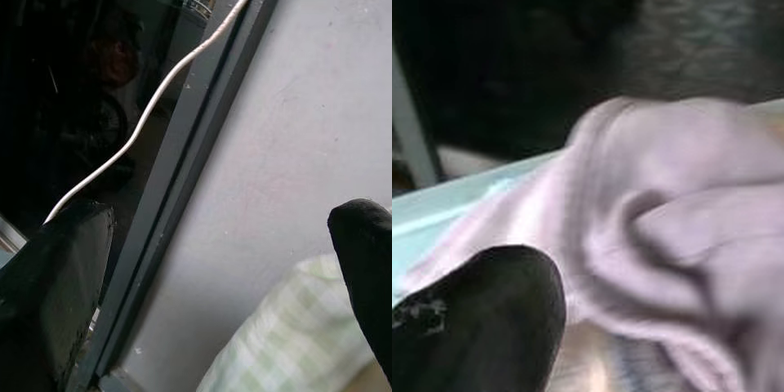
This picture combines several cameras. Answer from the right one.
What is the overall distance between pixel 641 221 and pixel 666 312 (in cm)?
3.8

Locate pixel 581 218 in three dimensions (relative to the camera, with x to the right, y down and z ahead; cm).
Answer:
(-0.1, 0.9, 27.7)

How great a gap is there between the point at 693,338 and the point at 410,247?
0.525ft

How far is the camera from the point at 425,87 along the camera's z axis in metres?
1.19

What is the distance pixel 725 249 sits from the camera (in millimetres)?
248

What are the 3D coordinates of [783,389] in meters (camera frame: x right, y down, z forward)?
(0.058, 0.058, 0.212)

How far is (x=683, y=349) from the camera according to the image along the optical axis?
232 millimetres

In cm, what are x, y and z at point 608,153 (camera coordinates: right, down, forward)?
(0.9, -1.6, 29.4)

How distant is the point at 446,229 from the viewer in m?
0.34

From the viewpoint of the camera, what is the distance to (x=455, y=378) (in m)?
0.07

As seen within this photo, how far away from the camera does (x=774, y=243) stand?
0.771ft

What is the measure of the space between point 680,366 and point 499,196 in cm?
12.9

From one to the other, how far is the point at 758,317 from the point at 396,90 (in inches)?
35.57

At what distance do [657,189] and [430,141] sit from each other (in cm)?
87.0

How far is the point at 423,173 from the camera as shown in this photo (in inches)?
44.80

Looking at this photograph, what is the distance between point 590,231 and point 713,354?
2.82 inches

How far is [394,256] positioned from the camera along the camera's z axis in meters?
0.35

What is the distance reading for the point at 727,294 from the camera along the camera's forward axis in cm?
24.5
